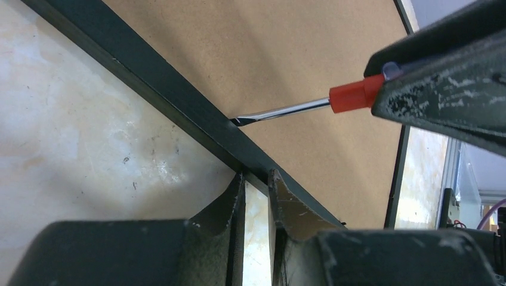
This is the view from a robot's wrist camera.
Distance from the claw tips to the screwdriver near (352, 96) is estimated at three inches.
